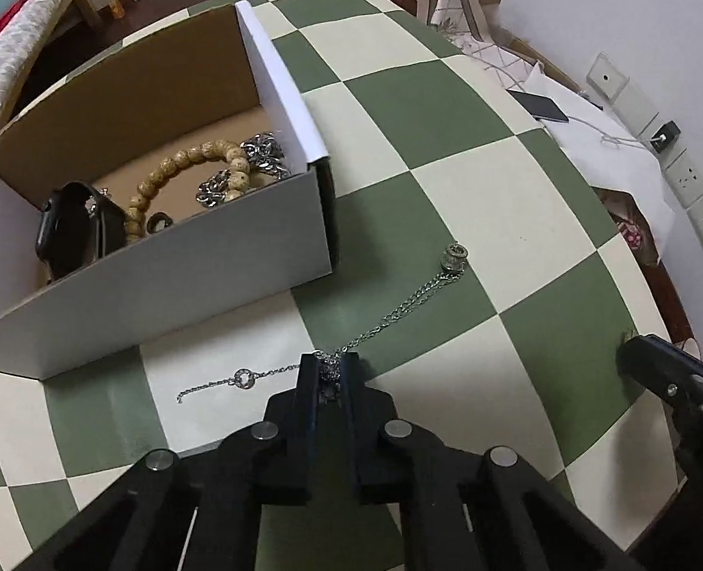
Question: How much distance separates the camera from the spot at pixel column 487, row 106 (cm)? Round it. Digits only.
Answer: 18

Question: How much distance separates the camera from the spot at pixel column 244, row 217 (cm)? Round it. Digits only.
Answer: 8

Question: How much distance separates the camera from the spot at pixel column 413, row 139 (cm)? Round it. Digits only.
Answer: 17

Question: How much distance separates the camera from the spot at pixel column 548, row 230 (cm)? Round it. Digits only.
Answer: 15

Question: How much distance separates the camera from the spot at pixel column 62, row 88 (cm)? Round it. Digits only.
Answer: 10

